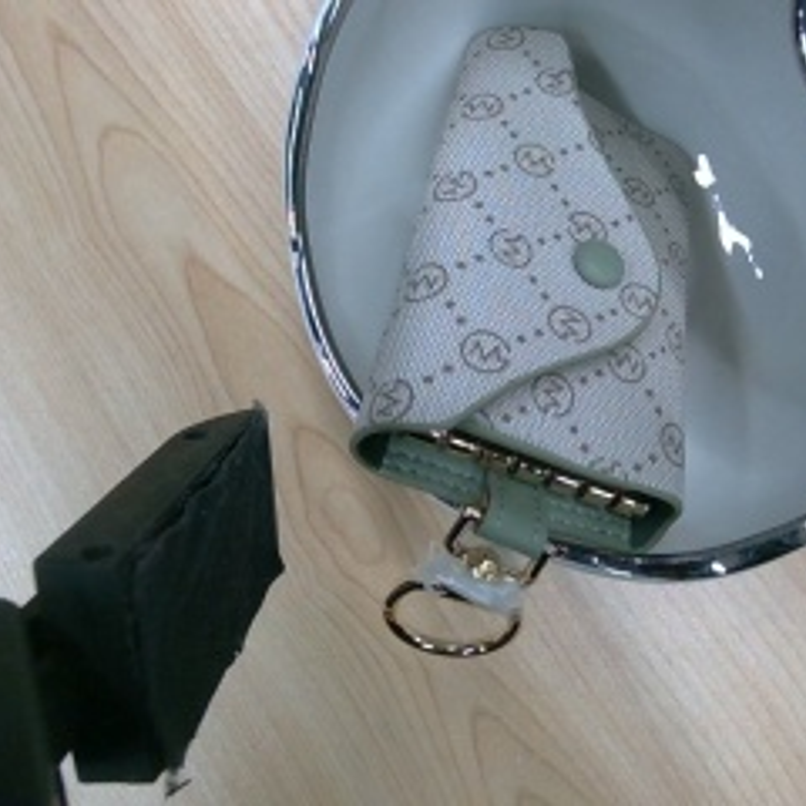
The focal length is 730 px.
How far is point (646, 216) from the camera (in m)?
0.160
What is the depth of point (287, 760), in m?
0.207
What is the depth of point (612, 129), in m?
0.173
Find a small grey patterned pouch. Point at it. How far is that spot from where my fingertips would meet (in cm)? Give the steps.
Where the fingertips would meet: at (546, 445), depth: about 11.2 cm
Small grey patterned pouch: at (522, 408), depth: about 12.5 cm
Ahead = object depth - fingertip depth = 12.5 - 11.2 = 1.3 cm
Right of the fingertips: about -0.3 cm
Down from the fingertips: about -0.6 cm
Distance = sqrt(ahead^2 + right^2 + down^2) = sqrt(1.3^2 + (-0.3)^2 + (-0.6)^2) = 1.5 cm
